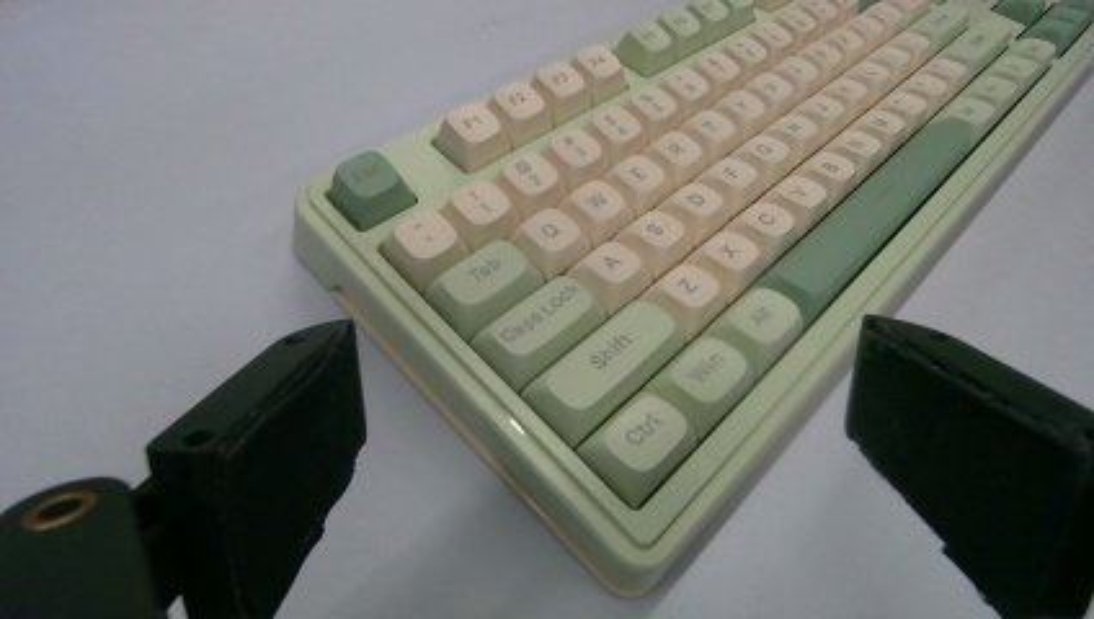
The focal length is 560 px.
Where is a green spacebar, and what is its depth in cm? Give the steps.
Location: (834, 251)
Opposite edges: (851, 195), (892, 235)
Size in pixels = sqrt((892 - 851)**2 + (235 - 195)**2) = 57 px
Physical size ~ 1.8 cm
Depth = focal length * physical size / size in pixels = 560 * 1.8 / 57 = 17.7 cm
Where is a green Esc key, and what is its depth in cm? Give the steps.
Location: (370, 197)
Opposite edges: (346, 160), (385, 218)
Size in pixels = sqrt((385 - 346)**2 + (218 - 160)**2) = 70 px
Physical size ~ 1.9 cm
Depth = focal length * physical size / size in pixels = 560 * 1.9 / 70 = 15.2 cm
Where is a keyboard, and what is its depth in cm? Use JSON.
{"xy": [612, 251], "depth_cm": 15.4}
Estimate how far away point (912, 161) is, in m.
0.189
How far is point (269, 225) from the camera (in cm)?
19.7
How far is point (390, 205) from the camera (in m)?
0.159
